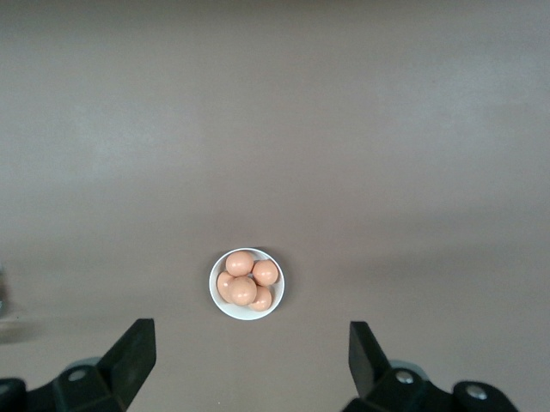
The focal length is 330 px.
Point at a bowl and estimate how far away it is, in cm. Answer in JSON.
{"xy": [239, 312], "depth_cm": 53.7}
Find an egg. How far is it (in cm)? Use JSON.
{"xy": [239, 262], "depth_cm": 51.3}
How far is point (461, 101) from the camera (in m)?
0.53
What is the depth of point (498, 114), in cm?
53.2
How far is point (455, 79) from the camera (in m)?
0.53
